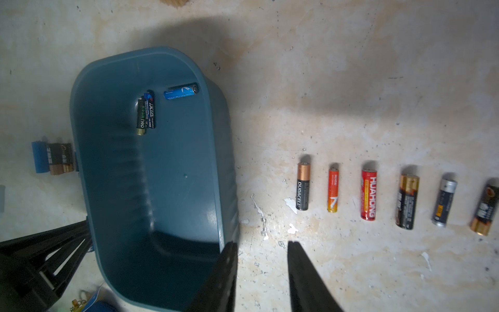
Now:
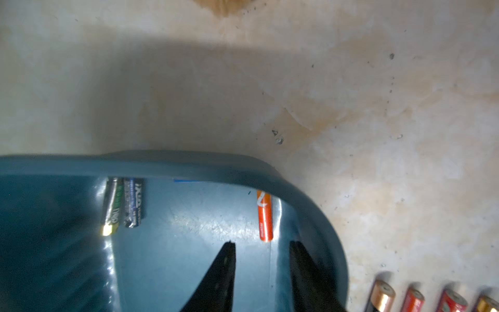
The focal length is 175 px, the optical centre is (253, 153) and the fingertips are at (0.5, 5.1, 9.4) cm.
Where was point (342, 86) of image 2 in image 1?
[248, 26]
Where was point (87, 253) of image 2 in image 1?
[132, 146]
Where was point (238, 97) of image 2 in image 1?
[194, 48]
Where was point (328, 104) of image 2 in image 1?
[241, 39]
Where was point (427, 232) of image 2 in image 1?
[332, 117]
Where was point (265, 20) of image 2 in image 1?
[201, 3]
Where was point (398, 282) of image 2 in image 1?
[319, 163]
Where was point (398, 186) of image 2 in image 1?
[299, 84]
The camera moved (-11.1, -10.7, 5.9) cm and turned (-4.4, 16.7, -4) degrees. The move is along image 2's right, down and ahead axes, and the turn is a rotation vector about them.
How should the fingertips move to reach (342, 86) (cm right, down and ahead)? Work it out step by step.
Same point in image 1: (248, 26)
Lens distortion: small
Corrected for the turn = (248, 26) rotated by (4.4, -16.7, 4) degrees = (204, -4)
Disparity in x = 204 - 342 = -138 px
Pixels from centre = 204 - 253 = -49 px
Depth = (focal length × move right - pixels from centre × move ahead) / disparity = (175 × (-11.1) - (-49) × 5.9) / (-138) = (-1942.5 - (-289.1)) / (-138) = -1653.4 / (-138) = 12.0 cm
Right of the camera ≈ 6.1 cm
Down from the camera ≈ -4.3 cm
From the fingertips = (right, down, depth) - fingertips = (6.1, -4.3, 12.0) - (0.5, 5.1, 9.4) = (5.6, -9.4, 2.6) cm
Between the fingers? no
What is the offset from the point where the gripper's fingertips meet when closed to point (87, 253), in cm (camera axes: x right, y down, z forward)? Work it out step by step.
Same point in image 1: (132, 146)
Lens distortion: small
Corrected for the turn = (132, 146) rotated by (4.4, -16.7, 4) degrees = (34, 115)
Disparity in y = 115 - 253 = -138 px
Pixels from centre = 115 - 153 = -38 px
Depth = (focal length × move down - pixels from centre × move ahead) / disparity = (175 × (-10.7) - (-38) × 5.9) / (-138) = (-1872.5 - (-224.2)) / (-138) = -1648.3 / (-138) = 11.9 cm
Right of the camera ≈ -11.4 cm
Down from the camera ≈ 6.3 cm
From the fingertips = (right, down, depth) - fingertips = (-11.4, 6.3, 11.9) - (0.5, 5.1, 9.4) = (-11.9, 1.2, 2.5) cm
Between the fingers? no
